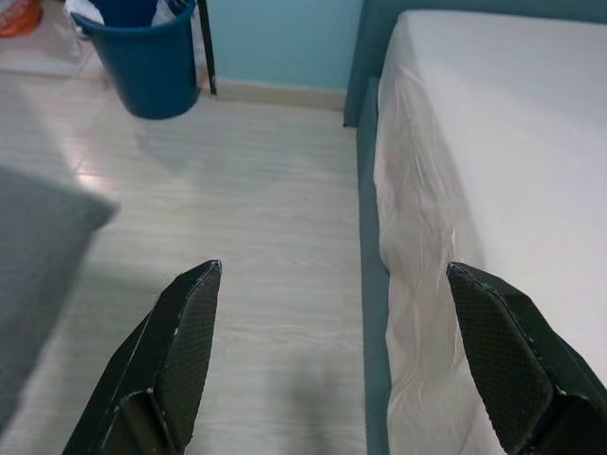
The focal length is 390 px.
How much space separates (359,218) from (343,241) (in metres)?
0.078

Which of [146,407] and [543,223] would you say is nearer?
[146,407]

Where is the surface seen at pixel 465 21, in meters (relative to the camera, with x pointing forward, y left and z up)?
(0.815, -0.338, 0.434)

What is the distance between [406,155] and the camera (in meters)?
0.626

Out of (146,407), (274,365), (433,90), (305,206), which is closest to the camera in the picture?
(146,407)

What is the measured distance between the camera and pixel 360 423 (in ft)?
2.365

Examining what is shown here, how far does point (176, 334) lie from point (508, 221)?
42.6 centimetres

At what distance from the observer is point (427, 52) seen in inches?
27.44

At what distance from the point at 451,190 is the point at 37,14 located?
1481mm

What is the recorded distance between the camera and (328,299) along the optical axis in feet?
2.780

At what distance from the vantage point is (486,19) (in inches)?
32.72

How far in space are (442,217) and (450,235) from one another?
35 mm

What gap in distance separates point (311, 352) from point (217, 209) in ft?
1.304

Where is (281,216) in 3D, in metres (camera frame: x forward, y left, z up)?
(0.939, 0.059, 0.021)

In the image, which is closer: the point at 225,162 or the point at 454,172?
the point at 454,172

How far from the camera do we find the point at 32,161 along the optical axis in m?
0.951

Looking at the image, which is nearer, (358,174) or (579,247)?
(579,247)

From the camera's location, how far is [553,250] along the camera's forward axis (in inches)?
15.61

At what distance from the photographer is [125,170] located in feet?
3.173

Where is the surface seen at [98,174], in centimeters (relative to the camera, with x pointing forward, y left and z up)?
(95.1, 51.5, 12.6)

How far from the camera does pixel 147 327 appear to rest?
2.99 inches

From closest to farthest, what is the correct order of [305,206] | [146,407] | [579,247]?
[146,407]
[579,247]
[305,206]

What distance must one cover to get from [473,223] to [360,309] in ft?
1.506
